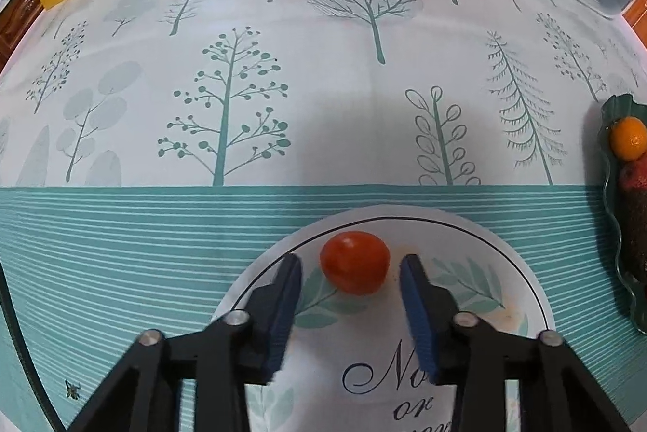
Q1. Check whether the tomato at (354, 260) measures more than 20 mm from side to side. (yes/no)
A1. Yes

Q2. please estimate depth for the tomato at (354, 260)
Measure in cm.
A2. The camera is 12.0 cm from the tomato at (354, 260).

